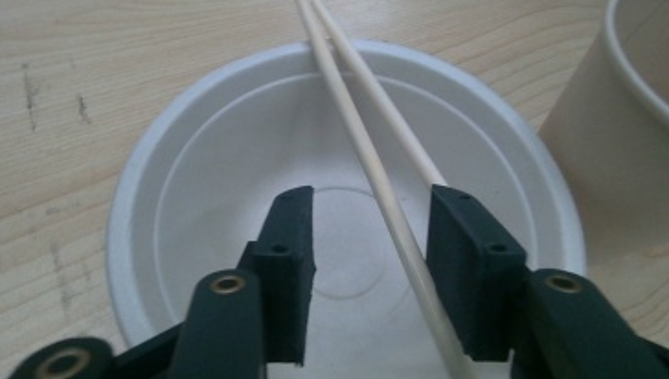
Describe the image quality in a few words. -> Slightly soft and grainy, with muted colours
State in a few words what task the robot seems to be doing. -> Probably picking up or placing tableware
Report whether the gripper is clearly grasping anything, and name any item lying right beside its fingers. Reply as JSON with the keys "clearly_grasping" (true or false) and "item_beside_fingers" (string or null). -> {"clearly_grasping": false, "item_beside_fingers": "chopsticks"}
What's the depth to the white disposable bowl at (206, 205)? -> 13.9 cm
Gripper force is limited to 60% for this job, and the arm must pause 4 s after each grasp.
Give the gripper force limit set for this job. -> 60%
